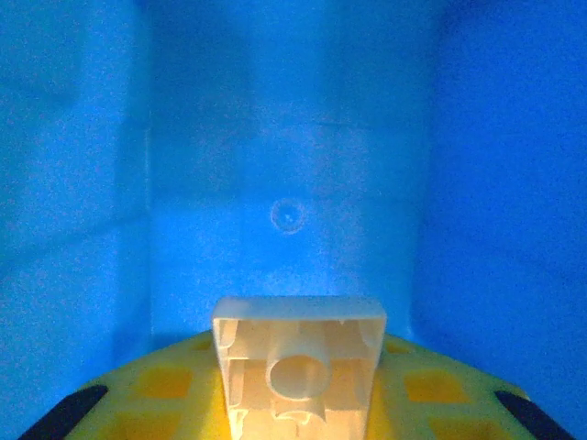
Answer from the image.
Q1. Could you estimate how far the spot at (x=583, y=149) is from the camera (inches)?
A1. Approximately 3.4 in.

Q2. Range to the spot at (x=581, y=233) (inches)?
A2. Roughly 3.4 in from the viewpoint.

Q3. Which is at a greater distance from the camera, the spot at (x=357, y=346) or the spot at (x=218, y=77)?
A3. The spot at (x=218, y=77), I'd say.

Q4. Determine whether the cream lego @ (x=298, y=368) is located at a distance greater than 1.2 in from the camera. (yes/no)
A4. Yes

Q5. Which one is closer to the lens, the spot at (x=313, y=65) or the spot at (x=93, y=388), in this image?
A5. The spot at (x=93, y=388) is the nearer one.

Q6. How far is the cream lego @ (x=298, y=368) to the spot at (x=357, y=346) (inches)?
A6. It's about 0.5 in.

Q7. Estimate the distance that separates the spot at (x=218, y=77) and the spot at (x=377, y=390). Use inches.
A7. About 5.4 in, straight-line.

